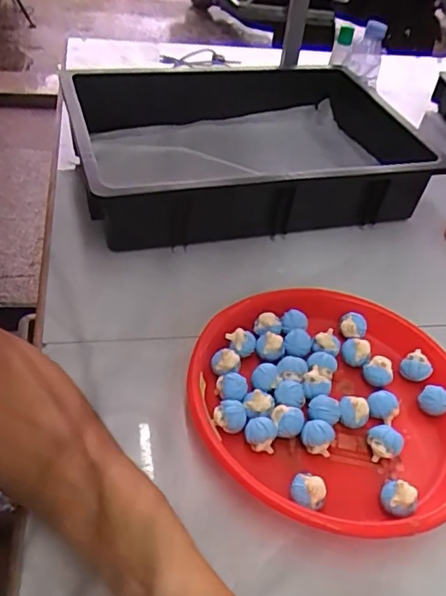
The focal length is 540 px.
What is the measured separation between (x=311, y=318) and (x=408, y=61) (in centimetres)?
91.8

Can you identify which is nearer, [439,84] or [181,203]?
[181,203]

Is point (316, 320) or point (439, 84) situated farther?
point (439, 84)

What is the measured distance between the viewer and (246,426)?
17.86 inches

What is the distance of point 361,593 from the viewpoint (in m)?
0.39

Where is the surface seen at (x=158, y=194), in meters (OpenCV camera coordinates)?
(-0.069, -0.111, 0.577)

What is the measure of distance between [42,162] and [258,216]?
1.58 metres

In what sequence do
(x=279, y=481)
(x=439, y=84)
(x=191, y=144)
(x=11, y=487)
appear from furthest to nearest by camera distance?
(x=439, y=84) > (x=191, y=144) > (x=279, y=481) > (x=11, y=487)

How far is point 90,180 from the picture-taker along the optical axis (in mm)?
548

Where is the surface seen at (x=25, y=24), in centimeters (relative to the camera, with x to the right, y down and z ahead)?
(-92.2, -127.6, 250.7)

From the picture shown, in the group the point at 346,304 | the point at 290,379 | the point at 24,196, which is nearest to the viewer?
the point at 290,379

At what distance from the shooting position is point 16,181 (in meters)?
1.89

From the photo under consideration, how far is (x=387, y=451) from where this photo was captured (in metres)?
0.45

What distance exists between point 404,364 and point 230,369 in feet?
0.57

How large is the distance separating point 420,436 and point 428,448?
14mm

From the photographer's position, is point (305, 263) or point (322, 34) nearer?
point (305, 263)

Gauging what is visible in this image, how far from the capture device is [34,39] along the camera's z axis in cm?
248.0

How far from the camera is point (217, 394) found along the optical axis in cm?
48.6

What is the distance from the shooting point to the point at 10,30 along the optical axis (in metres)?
2.53

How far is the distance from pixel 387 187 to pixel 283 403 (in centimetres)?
32.4

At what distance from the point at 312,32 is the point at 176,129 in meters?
0.34

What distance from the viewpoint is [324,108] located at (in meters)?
0.85

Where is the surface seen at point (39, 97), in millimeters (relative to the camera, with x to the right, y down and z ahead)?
(-811, -885, 2373)
